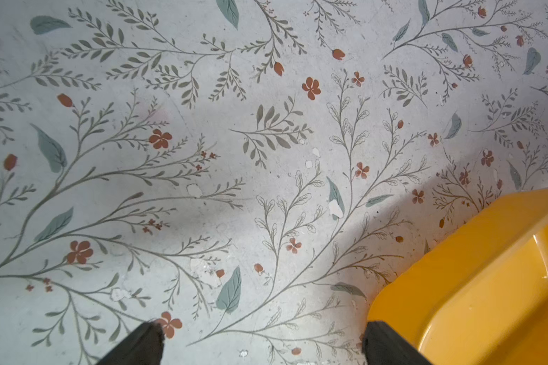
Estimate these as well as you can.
Which way is the yellow tray @ <507, 306>, left or right of the gripper jaws? Right
Range to the yellow tray @ <507, 306>? About 247 millimetres
